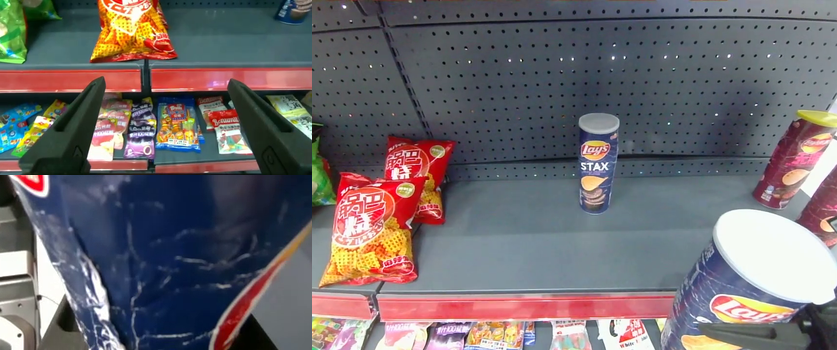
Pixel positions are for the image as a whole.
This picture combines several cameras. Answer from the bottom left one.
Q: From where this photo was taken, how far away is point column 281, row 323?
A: About 26.2 centimetres
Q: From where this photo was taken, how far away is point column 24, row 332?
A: About 36.9 centimetres
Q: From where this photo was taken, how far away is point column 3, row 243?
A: About 44.2 centimetres
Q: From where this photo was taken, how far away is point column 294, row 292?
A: About 28.2 centimetres
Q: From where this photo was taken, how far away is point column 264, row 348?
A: About 8.5 centimetres
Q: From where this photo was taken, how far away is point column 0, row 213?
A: About 48.2 centimetres
